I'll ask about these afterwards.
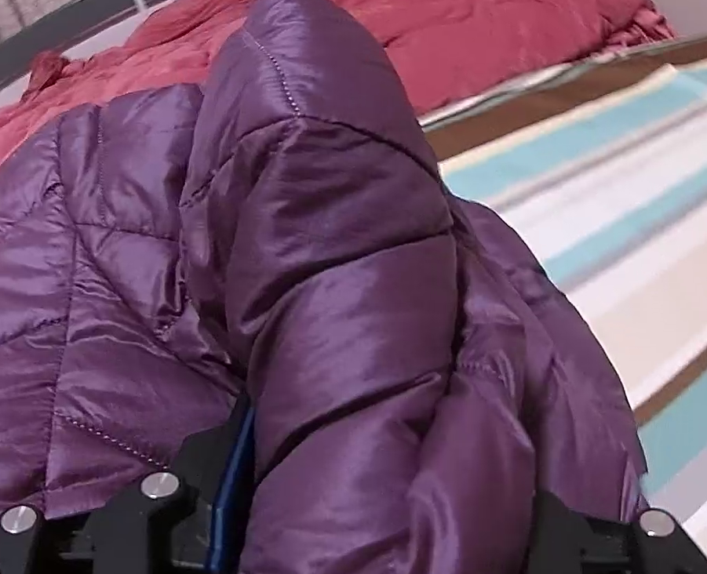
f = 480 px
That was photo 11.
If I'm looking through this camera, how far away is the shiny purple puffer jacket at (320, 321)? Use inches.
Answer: 3.5 in.
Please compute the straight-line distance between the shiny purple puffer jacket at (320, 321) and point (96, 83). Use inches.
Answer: 60.7 in.
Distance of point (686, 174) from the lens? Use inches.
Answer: 11.7 in.
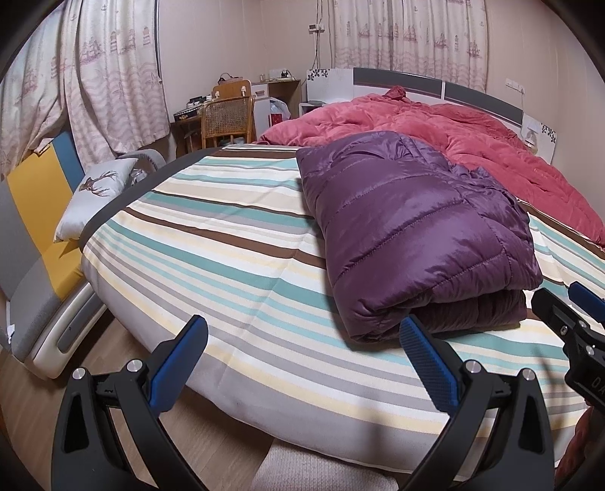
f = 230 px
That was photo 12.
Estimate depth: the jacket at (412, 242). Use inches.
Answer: 6.5 in.
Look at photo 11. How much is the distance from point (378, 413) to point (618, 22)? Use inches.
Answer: 33.1 in.
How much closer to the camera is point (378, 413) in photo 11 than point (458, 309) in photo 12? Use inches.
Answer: 3.6 in.
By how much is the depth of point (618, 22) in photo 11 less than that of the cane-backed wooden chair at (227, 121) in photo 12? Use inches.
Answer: 26.5 in.
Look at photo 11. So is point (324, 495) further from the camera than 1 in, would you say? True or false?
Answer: True.
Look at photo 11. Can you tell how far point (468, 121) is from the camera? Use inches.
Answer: 16.3 in.
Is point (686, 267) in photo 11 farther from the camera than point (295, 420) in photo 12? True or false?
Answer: True.
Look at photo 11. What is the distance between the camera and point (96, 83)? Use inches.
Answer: 49.2 in.
